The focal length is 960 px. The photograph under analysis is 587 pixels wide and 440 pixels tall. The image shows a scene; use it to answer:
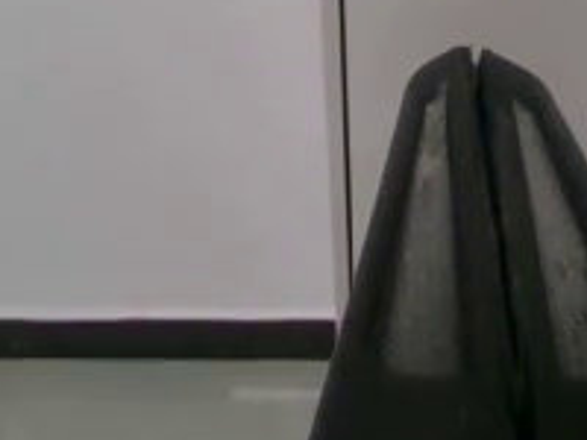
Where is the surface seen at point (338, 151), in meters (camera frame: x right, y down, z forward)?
(0.026, -0.039, 0.540)

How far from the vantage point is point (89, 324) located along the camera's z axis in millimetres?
1128

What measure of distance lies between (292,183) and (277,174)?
1.9 cm

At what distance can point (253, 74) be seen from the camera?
2.833 ft

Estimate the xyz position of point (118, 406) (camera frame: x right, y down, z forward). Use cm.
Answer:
(-19.2, 20.6, 113.7)

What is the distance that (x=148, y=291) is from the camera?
43.25 inches

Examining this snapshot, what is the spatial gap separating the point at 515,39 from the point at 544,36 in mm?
15

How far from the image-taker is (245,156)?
3.081ft

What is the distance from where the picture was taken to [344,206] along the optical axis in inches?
22.63

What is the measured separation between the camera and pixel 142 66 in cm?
86.3

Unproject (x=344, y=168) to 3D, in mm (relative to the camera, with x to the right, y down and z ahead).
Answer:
(30, -30, 549)

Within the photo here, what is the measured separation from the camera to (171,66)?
86.1cm

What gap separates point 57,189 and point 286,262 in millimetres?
247

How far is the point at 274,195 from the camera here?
0.97 metres

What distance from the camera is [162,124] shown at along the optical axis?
916mm
